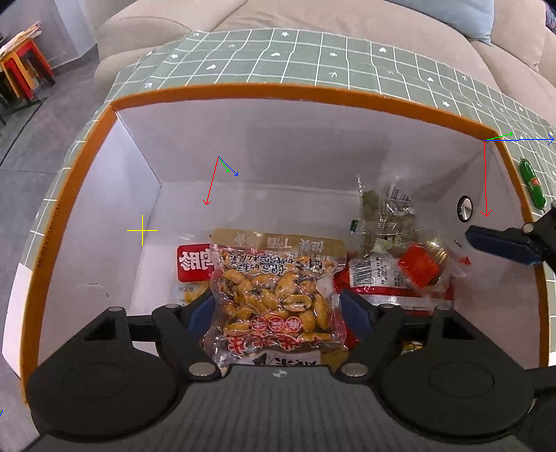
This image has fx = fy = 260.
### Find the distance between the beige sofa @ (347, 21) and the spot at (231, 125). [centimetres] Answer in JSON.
{"result_cm": 48.6}

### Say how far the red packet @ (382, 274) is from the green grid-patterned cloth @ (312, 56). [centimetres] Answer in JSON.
{"result_cm": 36.0}

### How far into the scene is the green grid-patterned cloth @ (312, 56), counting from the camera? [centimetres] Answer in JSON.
{"result_cm": 34.7}

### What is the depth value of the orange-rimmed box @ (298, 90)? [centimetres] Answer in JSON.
{"result_cm": 14.1}

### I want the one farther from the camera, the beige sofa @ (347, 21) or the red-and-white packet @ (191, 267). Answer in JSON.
{"result": "beige sofa"}

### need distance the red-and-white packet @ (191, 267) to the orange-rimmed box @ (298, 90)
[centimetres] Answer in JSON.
{"result_cm": 13.8}

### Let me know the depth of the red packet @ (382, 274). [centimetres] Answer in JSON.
{"result_cm": 17.4}

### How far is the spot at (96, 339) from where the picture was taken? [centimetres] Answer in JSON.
{"result_cm": 6.9}

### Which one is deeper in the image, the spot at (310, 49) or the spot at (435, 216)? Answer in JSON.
{"result": "spot at (310, 49)"}

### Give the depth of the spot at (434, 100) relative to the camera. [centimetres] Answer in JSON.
{"result_cm": 30.9}

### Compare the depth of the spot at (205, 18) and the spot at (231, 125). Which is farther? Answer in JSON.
{"result": "spot at (205, 18)"}

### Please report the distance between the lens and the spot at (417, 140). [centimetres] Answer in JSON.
{"result_cm": 16.0}

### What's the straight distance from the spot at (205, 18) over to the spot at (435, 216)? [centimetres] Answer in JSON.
{"result_cm": 61.5}

